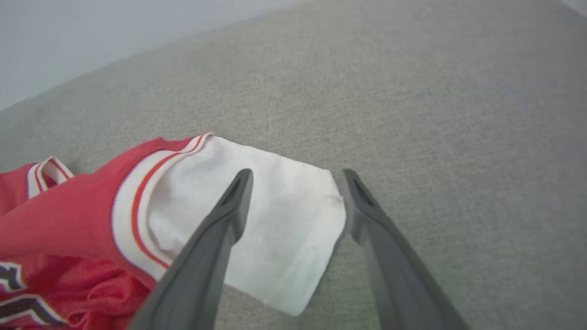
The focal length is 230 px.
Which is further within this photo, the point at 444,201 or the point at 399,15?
the point at 399,15

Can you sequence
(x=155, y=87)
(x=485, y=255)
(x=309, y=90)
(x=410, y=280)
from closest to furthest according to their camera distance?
(x=410, y=280) → (x=485, y=255) → (x=309, y=90) → (x=155, y=87)

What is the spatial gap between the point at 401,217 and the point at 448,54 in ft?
0.500

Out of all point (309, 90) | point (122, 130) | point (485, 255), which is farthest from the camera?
point (122, 130)

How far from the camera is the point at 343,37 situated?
226 millimetres

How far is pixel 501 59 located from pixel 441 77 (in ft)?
0.174

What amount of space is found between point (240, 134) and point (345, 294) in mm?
134

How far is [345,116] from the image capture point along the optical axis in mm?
173

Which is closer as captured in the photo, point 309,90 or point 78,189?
point 78,189

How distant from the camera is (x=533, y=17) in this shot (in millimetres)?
194

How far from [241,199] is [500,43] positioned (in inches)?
9.73

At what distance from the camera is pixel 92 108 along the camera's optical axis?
0.272 meters

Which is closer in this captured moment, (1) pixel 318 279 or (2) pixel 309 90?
(1) pixel 318 279

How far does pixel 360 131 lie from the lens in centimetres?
16.3

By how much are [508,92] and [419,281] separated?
0.175 metres

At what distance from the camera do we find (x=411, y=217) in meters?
0.129

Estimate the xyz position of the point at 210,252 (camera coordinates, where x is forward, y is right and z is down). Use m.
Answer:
(0.068, -0.025, 0.028)

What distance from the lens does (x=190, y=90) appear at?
0.771ft

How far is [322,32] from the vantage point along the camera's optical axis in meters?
0.239

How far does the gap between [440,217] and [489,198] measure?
0.101ft

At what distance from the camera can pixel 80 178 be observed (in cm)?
12.6

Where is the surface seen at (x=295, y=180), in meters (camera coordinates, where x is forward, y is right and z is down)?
(0.150, 0.002, 0.012)

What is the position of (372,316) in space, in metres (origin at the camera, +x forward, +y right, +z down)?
(0.112, 0.041, 0.079)
